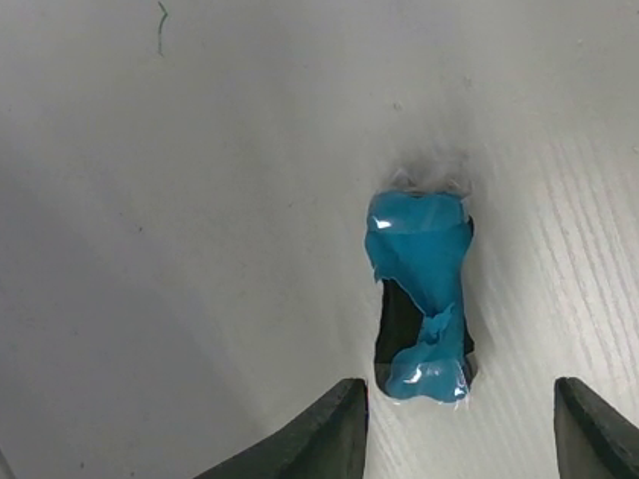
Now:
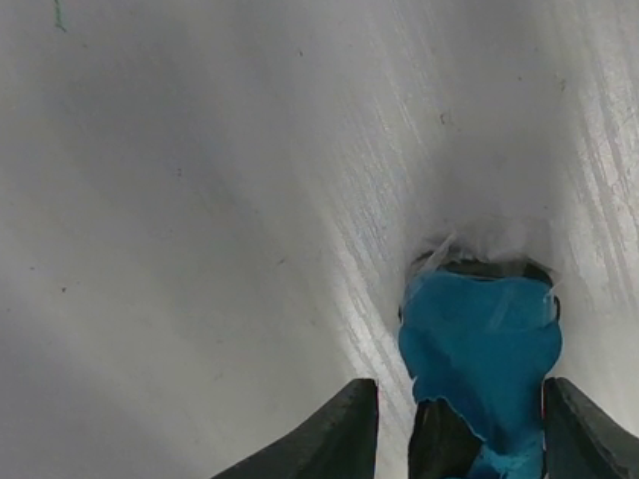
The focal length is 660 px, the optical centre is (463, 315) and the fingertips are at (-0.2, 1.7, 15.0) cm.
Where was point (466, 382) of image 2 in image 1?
[410, 270]
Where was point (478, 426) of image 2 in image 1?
[420, 302]
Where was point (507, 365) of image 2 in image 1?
[436, 255]
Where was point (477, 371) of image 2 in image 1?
[416, 261]
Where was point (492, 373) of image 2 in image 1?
[426, 262]
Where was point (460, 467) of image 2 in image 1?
[409, 340]
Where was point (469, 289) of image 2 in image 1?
[409, 203]
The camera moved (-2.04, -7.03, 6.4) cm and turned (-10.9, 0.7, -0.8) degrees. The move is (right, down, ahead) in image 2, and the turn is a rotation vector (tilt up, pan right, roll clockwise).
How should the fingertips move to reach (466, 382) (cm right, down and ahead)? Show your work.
Match in image 1: (410, 270)
Lens distortion: small
Without the rotation = (410, 270) rotated by (10.9, -0.7, 0.8) degrees = (402, 140)
Shift in y = 140 - 382 = -242 px
Pixels from centre = 140 - 315 = -175 px
Depth = (focal length * move down - pixels from centre * move ahead) / shift = (660 * (-7.03) - (-175) * 6.4) / (-242) = (-4639.8 - (-1120)) / (-242) = -3519.8 / (-242) = 14.5 cm
Right of the camera = (x - centre x) * depth / focal length = (466 - 463) * 14.5 / 660 = 0.1 cm
Down from the camera = (y - centre y) * depth / focal length = (382 - 315) * 14.5 / 660 = 1.5 cm
From the fingertips = (right, down, depth) - fingertips = (0.1, 1.5, 14.5) - (-0.2, 1.7, 15.0) = (0.3, -0.2, -0.5) cm
Between the fingers? yes
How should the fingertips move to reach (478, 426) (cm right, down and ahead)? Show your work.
Match in image 1: (420, 302)
Lens distortion: small
Without the rotation = (420, 302) rotated by (10.9, -0.7, 0.8) degrees = (412, 174)
Shift in y = 174 - 426 = -252 px
Pixels from centre = 174 - 315 = -141 px
Depth = (focal length * move down - pixels from centre * move ahead) / shift = (660 * (-7.03) - (-141) * 6.4) / (-252) = (-4639.8 - (-902.4)) / (-252) = -3737.4 / (-252) = 14.8 cm
Right of the camera = (x - centre x) * depth / focal length = (478 - 463) * 14.8 / 660 = 0.3 cm
Down from the camera = (y - centre y) * depth / focal length = (426 - 315) * 14.8 / 660 = 2.5 cm
From the fingertips = (right, down, depth) - fingertips = (0.3, 2.5, 14.8) - (-0.2, 1.7, 15.0) = (0.5, 0.8, -0.2) cm
Between the fingers? yes
